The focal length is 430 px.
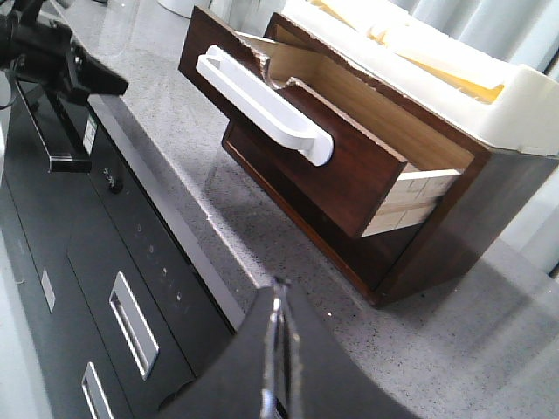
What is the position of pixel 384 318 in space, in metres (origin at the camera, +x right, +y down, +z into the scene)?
(0.113, 0.130, 0.475)

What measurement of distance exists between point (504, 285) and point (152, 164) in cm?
56.7

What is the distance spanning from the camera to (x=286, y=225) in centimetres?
55.2

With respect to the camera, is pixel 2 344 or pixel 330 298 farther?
pixel 2 344

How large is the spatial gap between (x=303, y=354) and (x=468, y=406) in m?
0.42

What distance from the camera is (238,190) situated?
1.881 ft

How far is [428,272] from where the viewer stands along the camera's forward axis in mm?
517

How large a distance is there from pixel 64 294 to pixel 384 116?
0.77 metres

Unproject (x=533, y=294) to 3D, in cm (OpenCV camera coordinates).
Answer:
(40.4, 15.2, 69.6)

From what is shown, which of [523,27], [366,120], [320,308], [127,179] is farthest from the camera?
[523,27]

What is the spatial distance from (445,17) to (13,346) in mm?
1356

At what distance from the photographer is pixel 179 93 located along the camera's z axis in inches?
30.40

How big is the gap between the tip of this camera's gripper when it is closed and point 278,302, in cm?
1.9

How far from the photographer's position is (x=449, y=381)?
1.426 ft

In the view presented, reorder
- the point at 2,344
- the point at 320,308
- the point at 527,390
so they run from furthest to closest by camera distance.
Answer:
1. the point at 2,344
2. the point at 527,390
3. the point at 320,308

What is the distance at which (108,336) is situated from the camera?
0.74 m

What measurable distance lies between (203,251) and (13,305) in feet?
3.44

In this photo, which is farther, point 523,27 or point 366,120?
point 523,27

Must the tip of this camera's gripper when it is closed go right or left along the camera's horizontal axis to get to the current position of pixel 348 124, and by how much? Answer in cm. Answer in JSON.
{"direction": "right", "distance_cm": 5.2}

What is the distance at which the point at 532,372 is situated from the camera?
0.51 meters

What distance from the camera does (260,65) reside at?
418mm

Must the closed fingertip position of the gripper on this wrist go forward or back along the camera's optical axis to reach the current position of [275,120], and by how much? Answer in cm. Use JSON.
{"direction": "forward", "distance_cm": 24.7}

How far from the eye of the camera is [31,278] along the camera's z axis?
3.761ft

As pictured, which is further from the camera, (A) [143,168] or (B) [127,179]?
(B) [127,179]

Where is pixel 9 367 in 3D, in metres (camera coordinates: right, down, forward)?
(-0.701, 0.429, 1.102)

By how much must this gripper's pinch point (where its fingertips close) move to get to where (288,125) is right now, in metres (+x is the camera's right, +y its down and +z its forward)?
(0.005, -0.100, 0.272)

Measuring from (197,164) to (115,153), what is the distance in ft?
0.66
